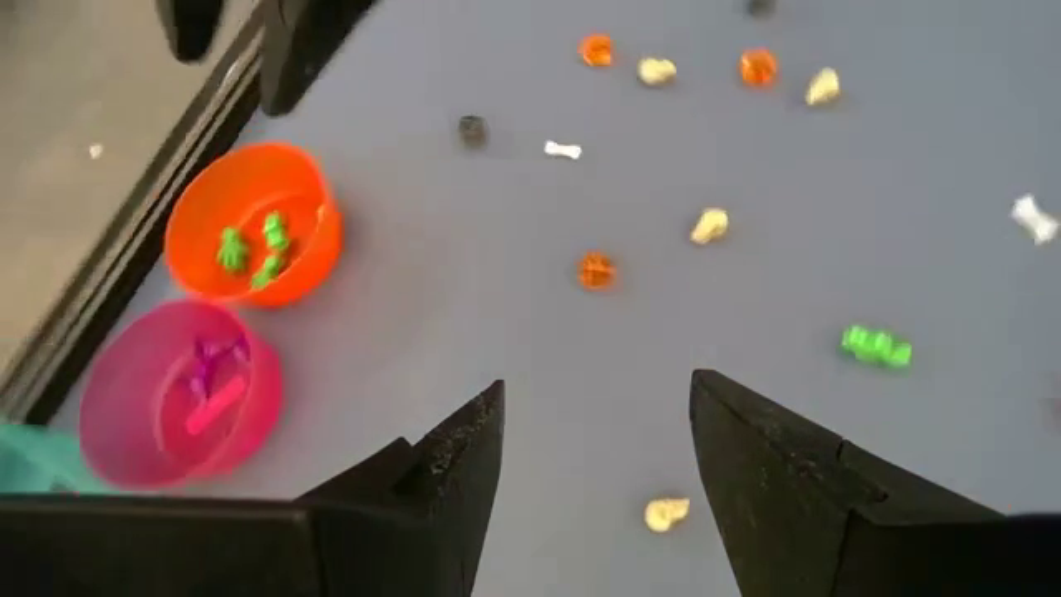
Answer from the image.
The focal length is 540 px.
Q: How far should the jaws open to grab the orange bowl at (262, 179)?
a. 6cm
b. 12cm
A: b
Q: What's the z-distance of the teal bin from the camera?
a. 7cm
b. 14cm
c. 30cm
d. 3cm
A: c
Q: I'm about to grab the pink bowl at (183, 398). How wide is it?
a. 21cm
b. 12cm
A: b
